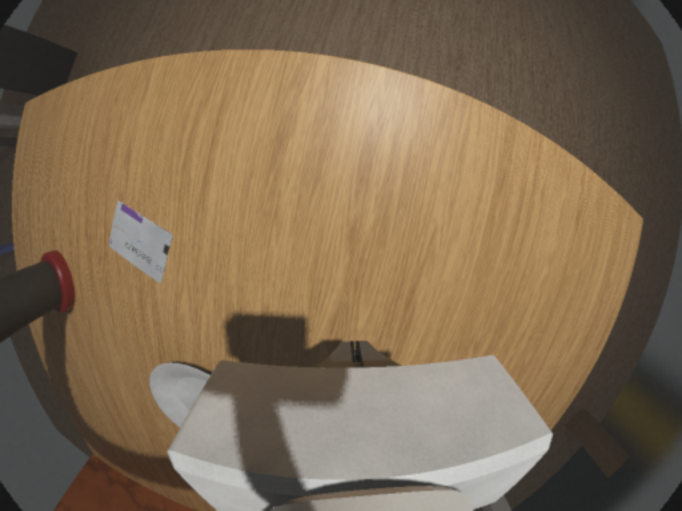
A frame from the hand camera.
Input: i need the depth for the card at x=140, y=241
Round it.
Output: About 20cm.
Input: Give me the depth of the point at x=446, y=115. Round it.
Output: About 18cm.
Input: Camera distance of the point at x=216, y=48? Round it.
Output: About 80cm.
